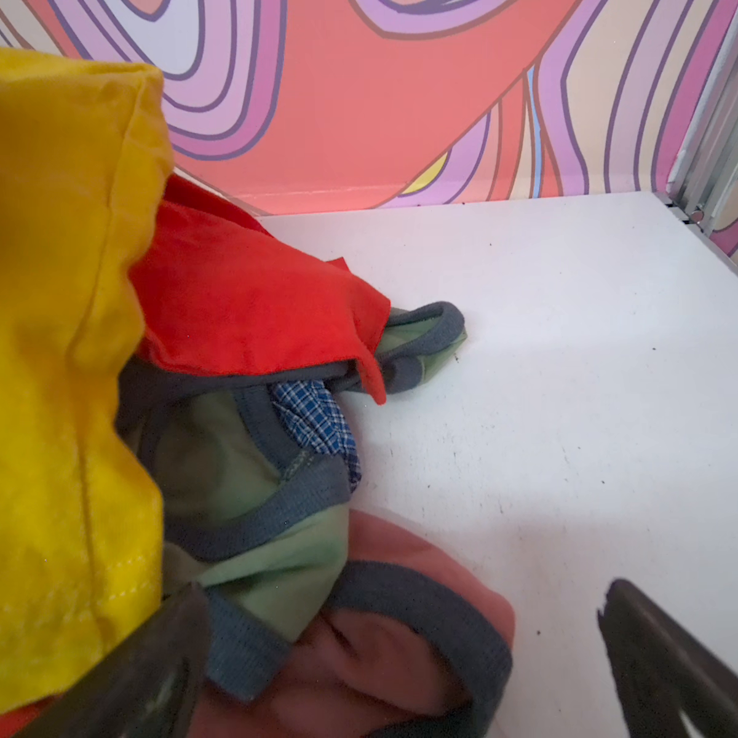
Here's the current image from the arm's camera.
Up/down (gripper camera) from the gripper axis to the red garment at (248, 309): up
sideways move to the yellow garment at (23, 588) (millimeters; count right as positive): -80
L/R of the red garment at (248, 309) w.r.t. gripper: left
end effector to the red garment at (248, 309) axial (millimeters): 94
camera depth of the yellow garment at (23, 588) (millimeters): 90
